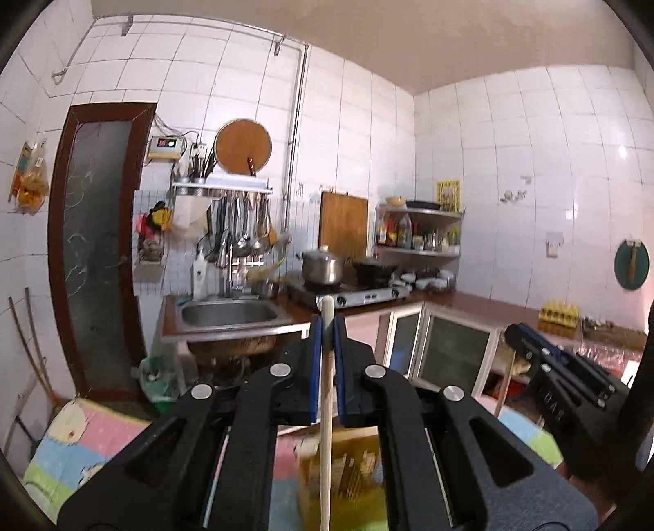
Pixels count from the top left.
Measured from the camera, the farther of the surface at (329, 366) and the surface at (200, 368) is the surface at (200, 368).
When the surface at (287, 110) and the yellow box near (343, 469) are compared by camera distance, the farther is the surface at (287, 110).
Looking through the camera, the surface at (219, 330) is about 909 millimetres away.
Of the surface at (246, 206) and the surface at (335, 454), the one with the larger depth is the surface at (246, 206).
